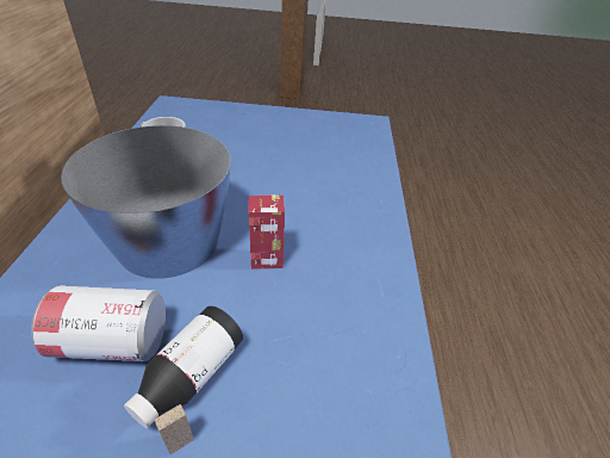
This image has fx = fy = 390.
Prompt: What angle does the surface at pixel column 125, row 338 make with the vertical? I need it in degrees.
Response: ~35 deg

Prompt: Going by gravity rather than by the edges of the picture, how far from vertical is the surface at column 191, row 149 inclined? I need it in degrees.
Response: ~10 deg

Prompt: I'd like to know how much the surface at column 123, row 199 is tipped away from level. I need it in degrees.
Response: ~77 deg

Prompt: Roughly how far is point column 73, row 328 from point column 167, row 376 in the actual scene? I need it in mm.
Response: ~109mm

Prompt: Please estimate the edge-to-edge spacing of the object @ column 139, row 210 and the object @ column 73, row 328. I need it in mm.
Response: ~48mm

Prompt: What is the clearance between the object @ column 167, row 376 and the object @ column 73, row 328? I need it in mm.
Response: ~10mm

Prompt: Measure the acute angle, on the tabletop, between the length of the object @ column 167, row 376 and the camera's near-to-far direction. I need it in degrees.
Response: ~29 deg

